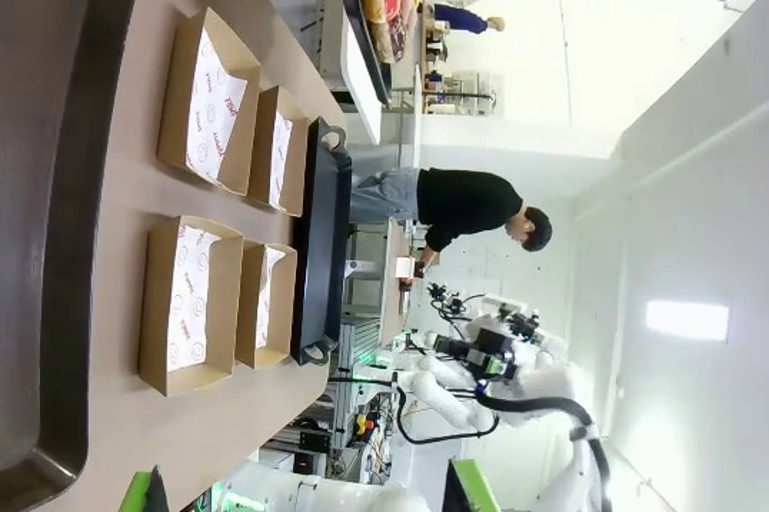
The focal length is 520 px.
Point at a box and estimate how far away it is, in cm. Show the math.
Pixel: (217, 363)
Endpoints: (184, 390), (197, 218)
Span in the image = sqrt((197 - 184)^2 + (390 - 218)^2) = 172 px
True span ≈ 15.6 cm
Depth = focal length * true span / span in the image = 520 * 15.6 / 172 = 47.2 cm
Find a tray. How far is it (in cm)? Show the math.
Pixel: (309, 283)
Endpoints: (310, 361), (328, 126)
Span in the image = sqrt((328 - 310)^2 + (361 - 126)^2) = 236 px
True span ≈ 40.9 cm
Depth = focal length * true span / span in the image = 520 * 40.9 / 236 = 90.1 cm
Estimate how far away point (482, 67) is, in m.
4.044
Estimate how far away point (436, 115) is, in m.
4.137
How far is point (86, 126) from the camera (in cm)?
28.2
